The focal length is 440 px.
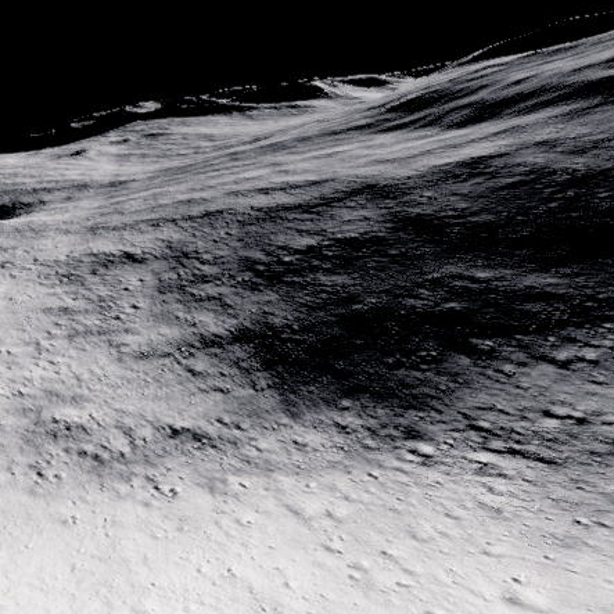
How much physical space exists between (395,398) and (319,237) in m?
34.5

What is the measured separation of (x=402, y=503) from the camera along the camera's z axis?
25.4m

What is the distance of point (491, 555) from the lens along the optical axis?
21.0 metres

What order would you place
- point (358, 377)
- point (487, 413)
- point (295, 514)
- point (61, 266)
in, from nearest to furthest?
point (295, 514) → point (487, 413) → point (358, 377) → point (61, 266)

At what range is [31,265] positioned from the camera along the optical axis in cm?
6382

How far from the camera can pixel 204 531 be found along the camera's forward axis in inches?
937

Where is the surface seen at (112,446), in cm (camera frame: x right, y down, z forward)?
(-1431, 1032, 3075)

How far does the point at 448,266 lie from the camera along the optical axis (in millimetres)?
51122

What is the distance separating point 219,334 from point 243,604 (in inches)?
1186

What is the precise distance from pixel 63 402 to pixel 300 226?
148 feet

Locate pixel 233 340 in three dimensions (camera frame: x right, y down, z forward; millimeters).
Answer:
(-7710, 3519, 44989)

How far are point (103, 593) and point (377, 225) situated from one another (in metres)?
55.6

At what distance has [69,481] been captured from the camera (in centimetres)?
2724

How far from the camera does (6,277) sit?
5839 cm

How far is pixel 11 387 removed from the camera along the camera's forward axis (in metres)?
35.2

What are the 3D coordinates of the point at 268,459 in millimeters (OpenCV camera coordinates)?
(-2871, 10995, 31007)

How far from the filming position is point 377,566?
20.5 metres

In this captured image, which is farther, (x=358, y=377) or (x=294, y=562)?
(x=358, y=377)

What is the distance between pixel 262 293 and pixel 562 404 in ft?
106

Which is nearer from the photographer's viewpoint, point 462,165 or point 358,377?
point 358,377

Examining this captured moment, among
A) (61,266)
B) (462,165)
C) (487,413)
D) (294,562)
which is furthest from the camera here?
(462,165)

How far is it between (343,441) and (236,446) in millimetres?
7936

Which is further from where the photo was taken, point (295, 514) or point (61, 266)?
point (61, 266)
